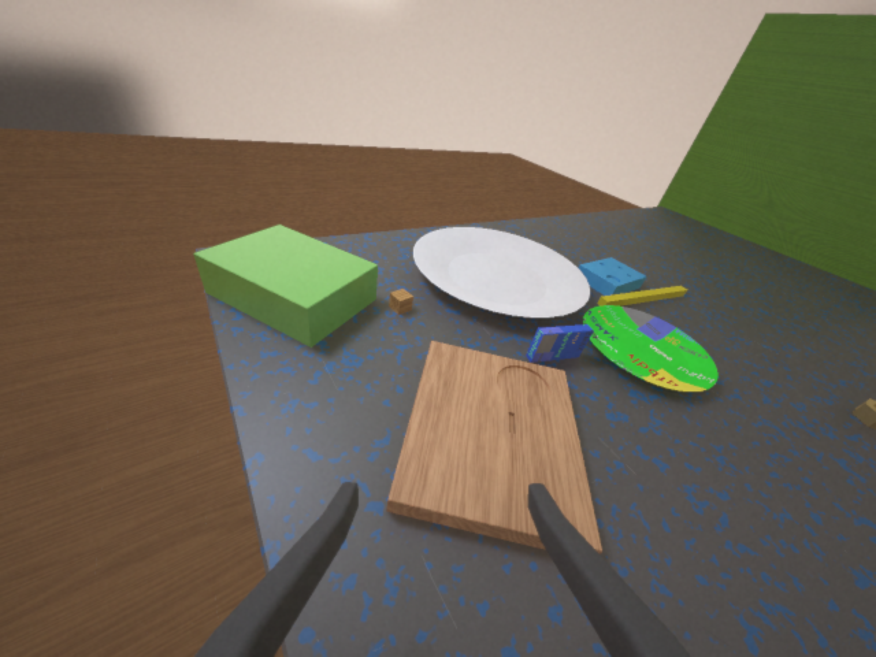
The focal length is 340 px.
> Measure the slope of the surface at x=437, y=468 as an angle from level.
around 0°
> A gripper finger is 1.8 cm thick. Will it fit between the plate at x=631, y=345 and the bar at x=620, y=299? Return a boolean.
false
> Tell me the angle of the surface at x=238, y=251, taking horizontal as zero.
around 0°
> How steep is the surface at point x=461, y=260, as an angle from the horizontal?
around 2°
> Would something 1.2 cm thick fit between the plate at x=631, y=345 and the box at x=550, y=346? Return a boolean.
true
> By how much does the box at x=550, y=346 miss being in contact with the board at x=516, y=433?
around 1.9 cm
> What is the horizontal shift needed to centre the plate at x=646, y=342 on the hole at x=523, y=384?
around 19.8 cm
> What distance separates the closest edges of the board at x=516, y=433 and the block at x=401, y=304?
around 6.7 cm
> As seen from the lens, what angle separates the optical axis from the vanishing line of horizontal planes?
around 38°
